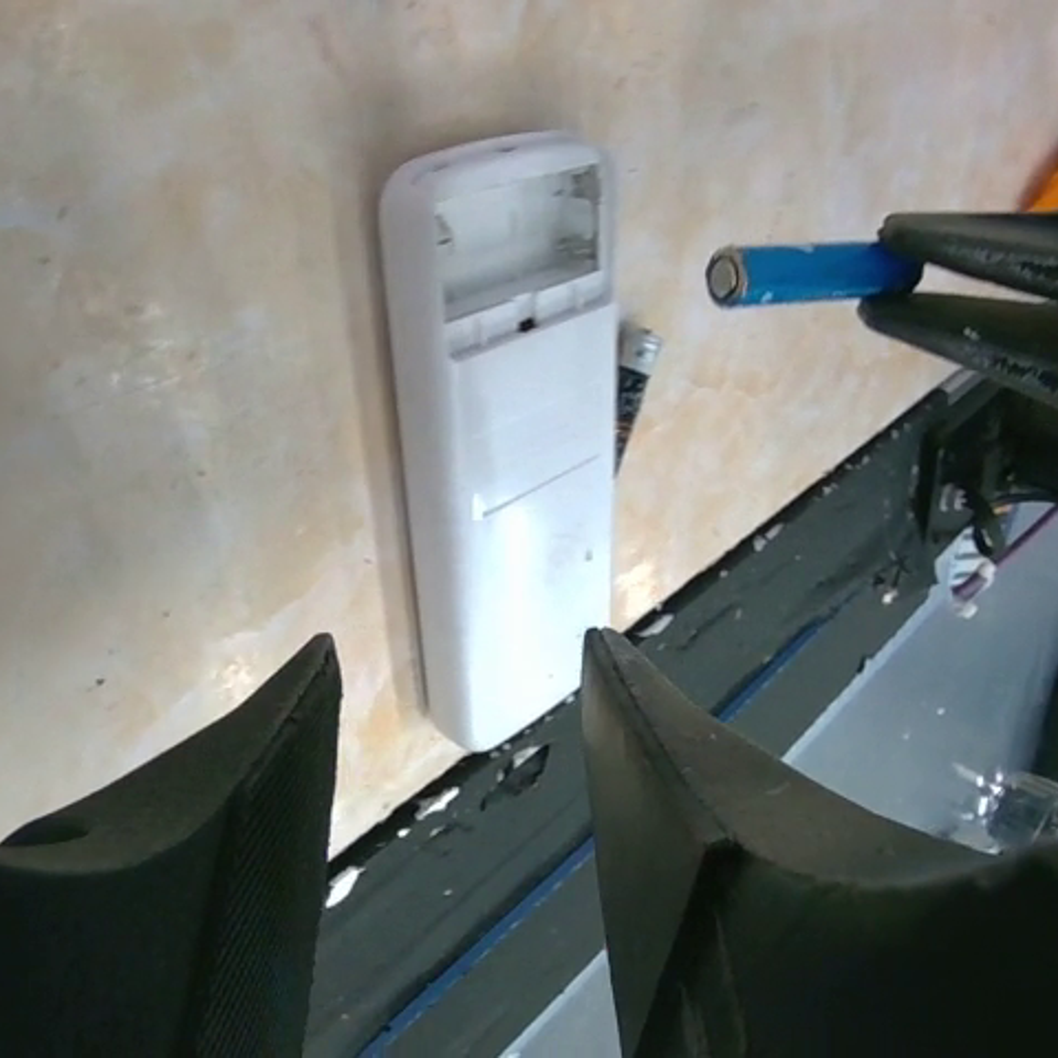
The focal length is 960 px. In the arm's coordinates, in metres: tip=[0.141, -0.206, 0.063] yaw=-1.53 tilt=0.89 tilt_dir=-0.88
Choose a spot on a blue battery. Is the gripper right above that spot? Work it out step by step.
Blue battery: pixel (825, 270)
Spot straight below the gripper: (278, 557)
Offset right in the picture ≈ 0.067 m
Offset up in the picture ≈ 0.054 m
Picture right, in the arm's axes = (cos(yaw), sin(yaw)) = (cos(-1.53), sin(-1.53)) = (0.041, -0.999)
Picture up, in the arm's axes = (-sin(yaw), cos(yaw)) = (0.999, 0.041)
Move = offset right * picture right + offset up * picture up = 0.067 * (0.041, -0.999) + 0.054 * (0.999, 0.041) = (0.057, -0.065) m
Target = tip + move = (0.141, -0.206) + (0.057, -0.065) = (0.198, -0.271) m
Length of the move = sqrt(0.057^2 + (-0.065)^2) = 0.086 m
Lined up (within 0.02 m)? 0.086 >= 0.02, so no
